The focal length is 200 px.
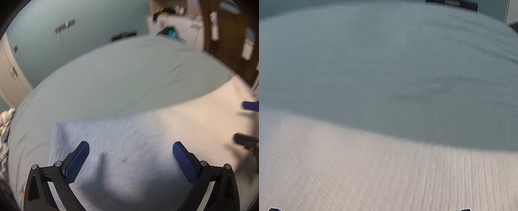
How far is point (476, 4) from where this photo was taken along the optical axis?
1.442 metres

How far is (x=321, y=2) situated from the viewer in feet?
5.374

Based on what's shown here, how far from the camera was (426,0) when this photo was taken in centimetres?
153.7

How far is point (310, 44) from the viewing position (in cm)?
35.9

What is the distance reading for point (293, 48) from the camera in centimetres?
35.3
